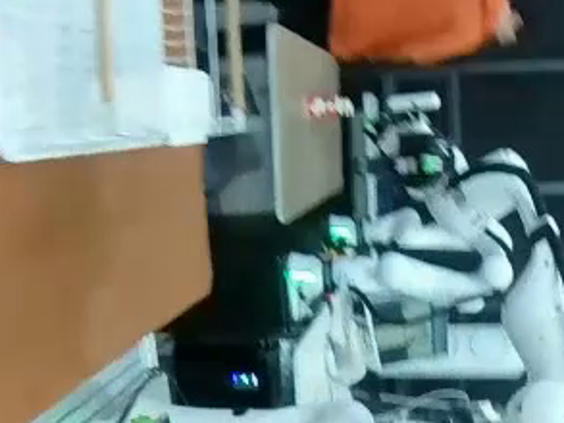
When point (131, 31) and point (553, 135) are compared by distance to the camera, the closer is point (131, 31).
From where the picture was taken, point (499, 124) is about 3.92 m away.
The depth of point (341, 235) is 2.35 m.
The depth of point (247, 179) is 1.97 m.
